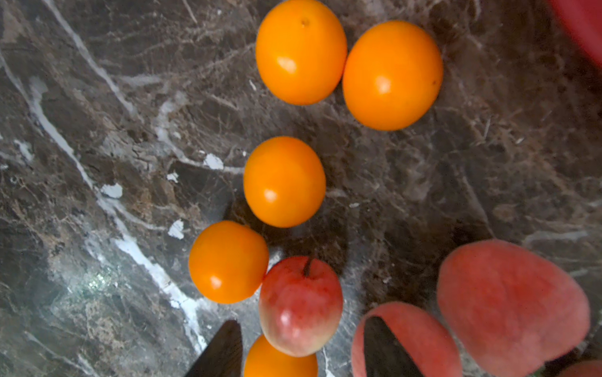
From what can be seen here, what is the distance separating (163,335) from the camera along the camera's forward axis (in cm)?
15.3

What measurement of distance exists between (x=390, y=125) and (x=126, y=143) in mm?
125

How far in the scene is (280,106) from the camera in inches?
4.68

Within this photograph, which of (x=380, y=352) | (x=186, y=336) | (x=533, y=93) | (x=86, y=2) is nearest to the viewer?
(x=380, y=352)

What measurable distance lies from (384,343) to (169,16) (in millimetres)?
147

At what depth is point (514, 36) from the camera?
0.100m

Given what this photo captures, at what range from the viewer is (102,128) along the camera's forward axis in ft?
0.441

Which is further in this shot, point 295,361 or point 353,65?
point 295,361

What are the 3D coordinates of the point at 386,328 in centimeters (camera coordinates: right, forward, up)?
(2.8, 8.7, -4.2)

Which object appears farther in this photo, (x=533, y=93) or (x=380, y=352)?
(x=533, y=93)

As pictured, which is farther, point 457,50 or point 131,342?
point 131,342

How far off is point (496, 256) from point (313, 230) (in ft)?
0.232

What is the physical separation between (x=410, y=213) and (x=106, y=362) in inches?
7.55

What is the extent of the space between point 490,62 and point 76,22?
0.604 ft

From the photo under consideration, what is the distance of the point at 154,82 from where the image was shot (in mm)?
126

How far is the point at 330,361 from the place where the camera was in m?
0.139

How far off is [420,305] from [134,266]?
148 millimetres

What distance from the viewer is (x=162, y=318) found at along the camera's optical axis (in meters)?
0.151

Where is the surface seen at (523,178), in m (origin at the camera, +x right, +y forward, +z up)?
(0.091, 0.109, 0.004)

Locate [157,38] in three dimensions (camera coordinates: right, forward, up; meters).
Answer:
(-0.066, 0.121, 0.064)

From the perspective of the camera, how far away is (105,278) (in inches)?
5.99

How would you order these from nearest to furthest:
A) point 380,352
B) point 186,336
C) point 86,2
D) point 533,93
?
point 380,352 → point 533,93 → point 86,2 → point 186,336

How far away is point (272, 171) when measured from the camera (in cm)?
9.5
